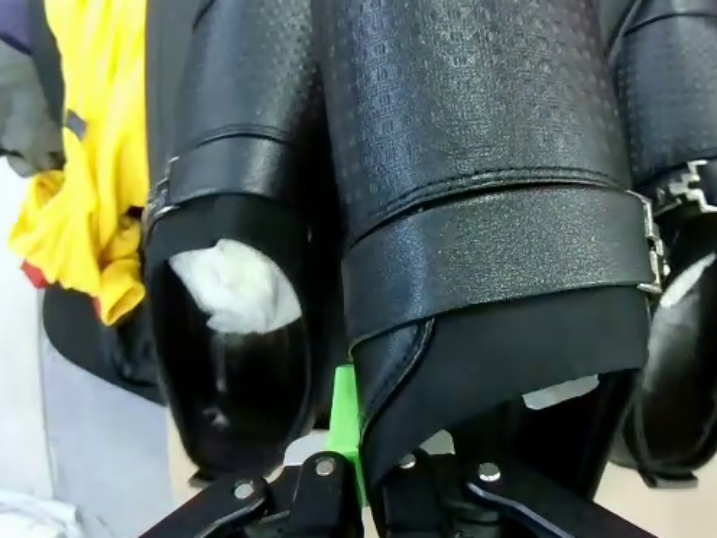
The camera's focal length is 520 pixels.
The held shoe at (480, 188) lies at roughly 9.7cm from the camera.
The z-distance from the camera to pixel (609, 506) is 33.5cm.
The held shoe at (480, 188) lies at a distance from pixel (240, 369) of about 17.6cm.
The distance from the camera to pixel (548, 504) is 8.7cm.
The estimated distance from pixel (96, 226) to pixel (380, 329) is 68.6cm.
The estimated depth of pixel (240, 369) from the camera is 24.1cm.
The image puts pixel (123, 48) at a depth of 53.1cm.
